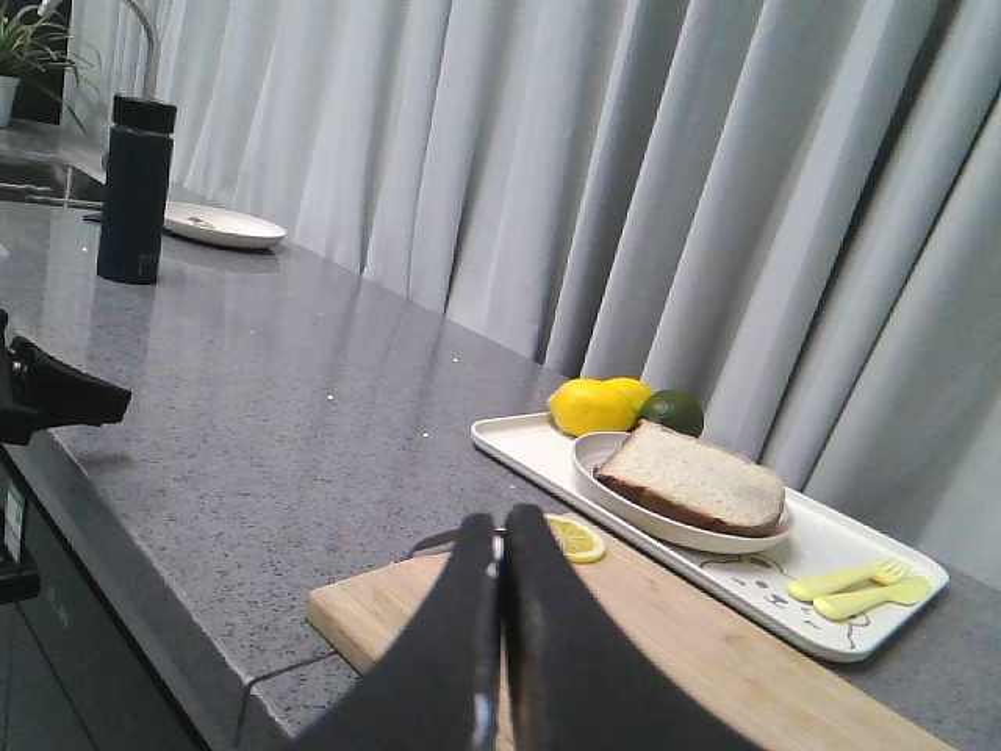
* **the bread vs the dark bottle farther:** The dark bottle.
* **measured distance the white tray at [829, 540] to the lime at [673, 407]:** 19.0 centimeters.
* **camera-to-round white plate at [591, 446] distance:** 72.0 centimeters.
